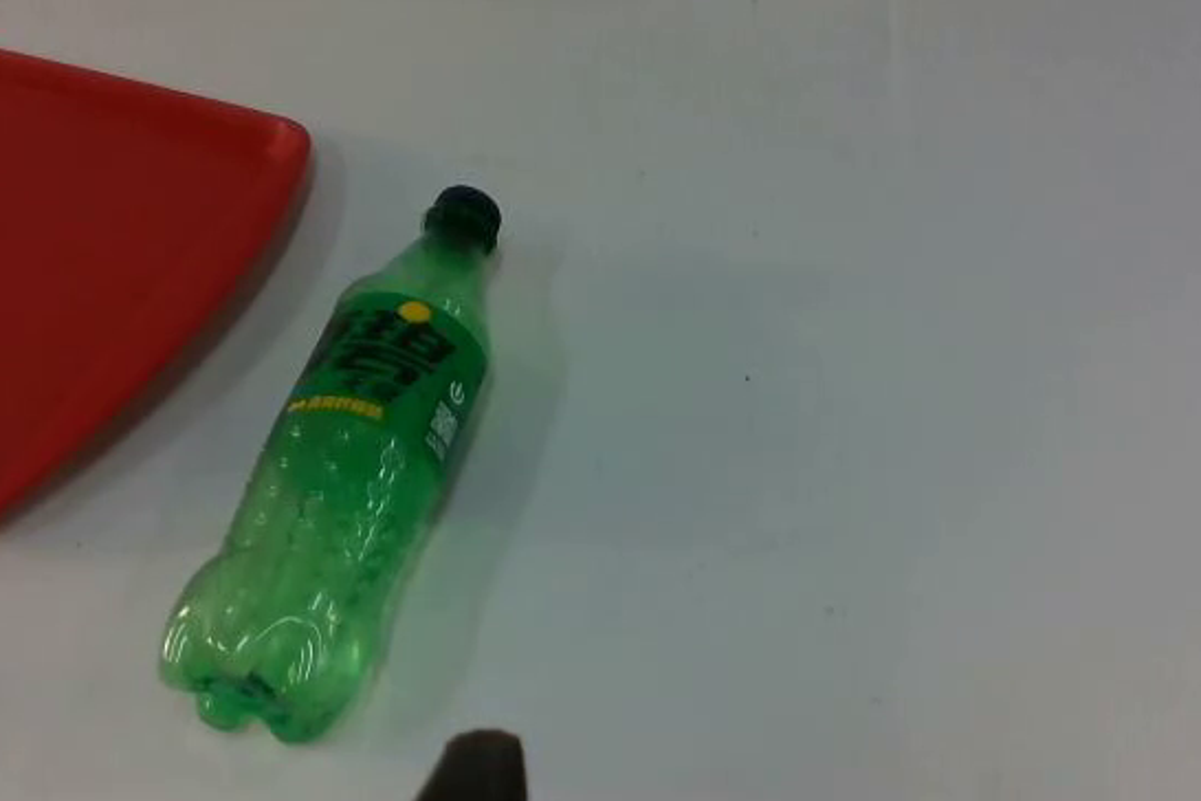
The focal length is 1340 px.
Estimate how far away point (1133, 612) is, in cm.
45.1
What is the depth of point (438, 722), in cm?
43.6
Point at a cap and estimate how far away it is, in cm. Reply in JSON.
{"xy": [463, 212], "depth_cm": 54.4}
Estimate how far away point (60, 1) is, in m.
0.736
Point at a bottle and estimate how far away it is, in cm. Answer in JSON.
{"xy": [276, 630], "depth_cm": 40.5}
